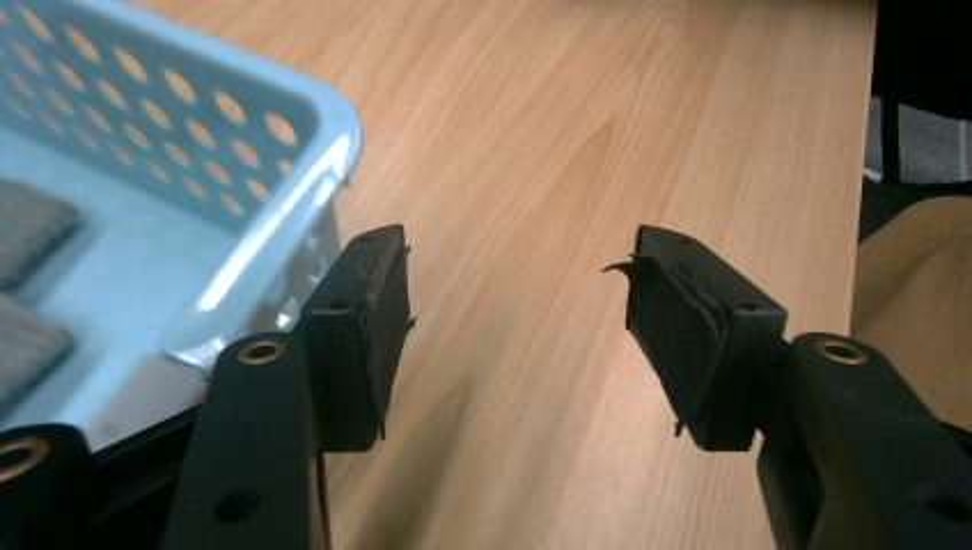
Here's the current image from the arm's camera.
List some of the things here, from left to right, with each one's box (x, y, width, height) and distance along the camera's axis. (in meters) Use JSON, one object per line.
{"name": "light blue plastic basket", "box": [0, 0, 360, 408], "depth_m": 0.156}
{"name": "gray cloth", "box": [0, 179, 80, 110], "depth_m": 0.168}
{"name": "gray cloth", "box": [0, 293, 73, 122], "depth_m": 0.151}

